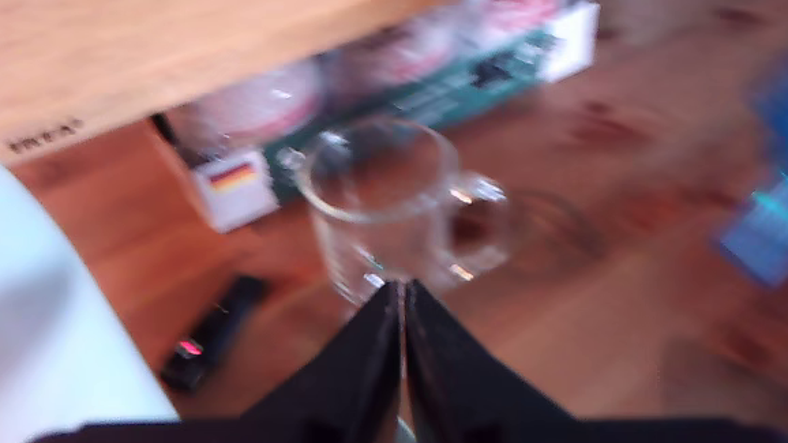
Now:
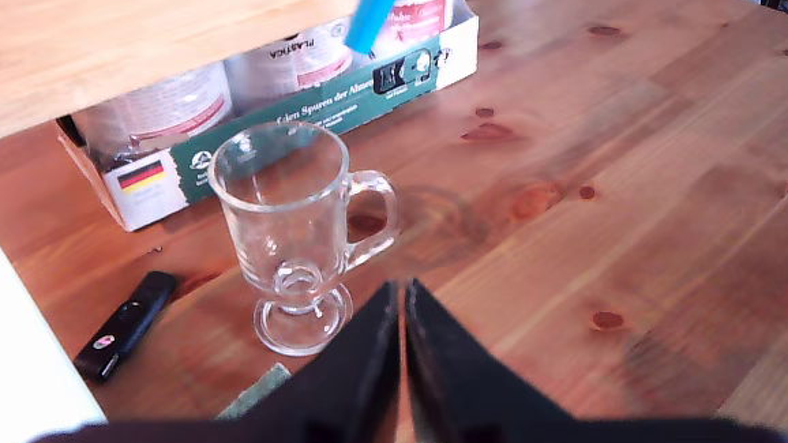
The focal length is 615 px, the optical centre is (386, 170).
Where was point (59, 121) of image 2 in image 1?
[150, 119]
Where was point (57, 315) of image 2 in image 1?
[144, 320]
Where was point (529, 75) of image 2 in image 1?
[649, 67]
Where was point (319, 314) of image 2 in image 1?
hidden
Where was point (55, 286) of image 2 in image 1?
[143, 289]
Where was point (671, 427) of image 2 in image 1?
on the gripper
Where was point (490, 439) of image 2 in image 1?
on the gripper
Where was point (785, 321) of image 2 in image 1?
out of view
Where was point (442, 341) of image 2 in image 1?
on the gripper
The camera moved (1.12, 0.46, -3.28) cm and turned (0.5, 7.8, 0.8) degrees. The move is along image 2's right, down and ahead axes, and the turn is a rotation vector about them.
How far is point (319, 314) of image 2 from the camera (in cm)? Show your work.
Same point in image 1: hidden, so can't triangulate
Depth by eye ~ 35.1 cm
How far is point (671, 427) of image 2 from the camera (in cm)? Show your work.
Same point in image 1: it moves with the camera, so can't triangulate
Depth by eye ~ 5.6 cm
